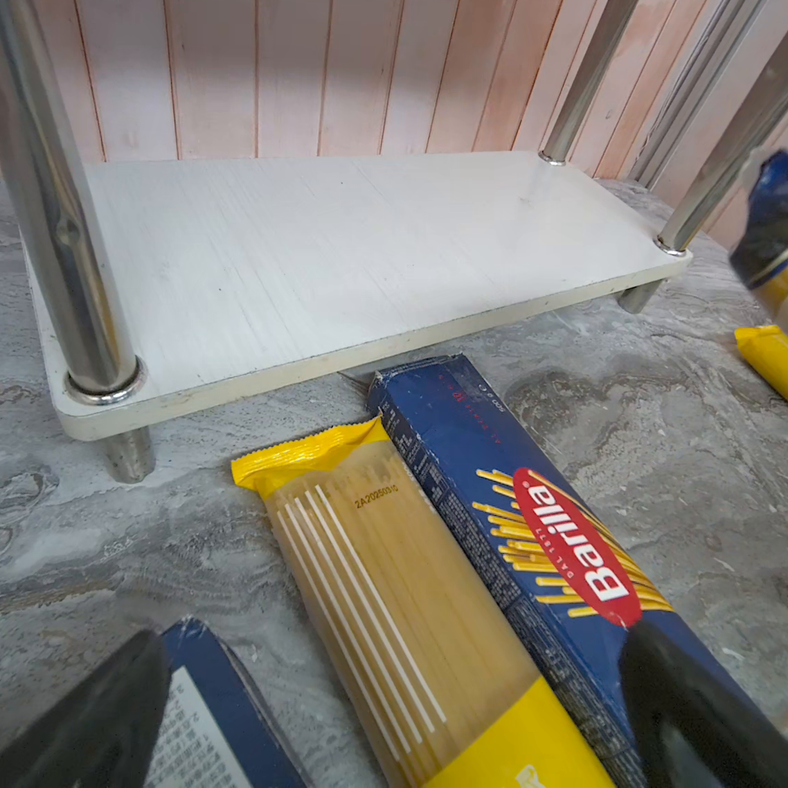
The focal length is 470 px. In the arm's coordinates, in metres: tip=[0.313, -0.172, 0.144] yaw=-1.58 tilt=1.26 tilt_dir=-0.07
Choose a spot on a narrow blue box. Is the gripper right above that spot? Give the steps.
Narrow blue box: pixel (565, 581)
Spot straight below the gripper: (322, 769)
Gap right in the image ~ 0.104 m
Gap up in the image ~ 0.063 m
Image right, in the arm's axes = (cos(yaw), sin(yaw)) = (cos(-1.58), sin(-1.58)) = (-0.009, -1.000)
Image up, in the arm's axes = (-sin(yaw), cos(yaw)) = (1.000, -0.009)
Move = gap right * image right + gap up * image up = 0.104 * (-0.009, -1.000) + 0.063 * (1.000, -0.009) = (0.062, -0.105) m
Goal = tip + move = (0.313, -0.172) + (0.062, -0.105) = (0.375, -0.277) m
Length of the move = sqrt(0.062**2 + (-0.105)**2) = 0.122 m
Lined up (within 0.02 m)? 0.122 >= 0.02, so no
